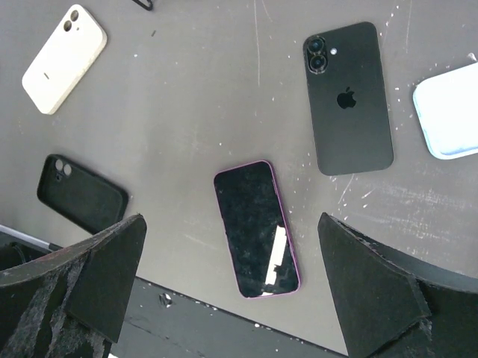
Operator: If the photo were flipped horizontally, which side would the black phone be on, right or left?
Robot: Left
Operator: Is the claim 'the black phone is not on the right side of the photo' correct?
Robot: No
